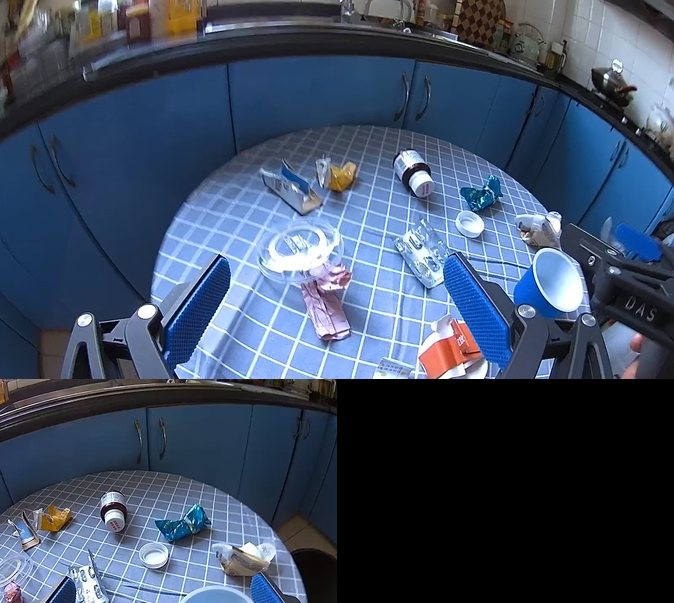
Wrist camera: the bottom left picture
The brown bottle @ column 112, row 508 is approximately 2 in in width.
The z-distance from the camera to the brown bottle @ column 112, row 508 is 13 in.
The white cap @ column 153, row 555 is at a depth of 12 in.
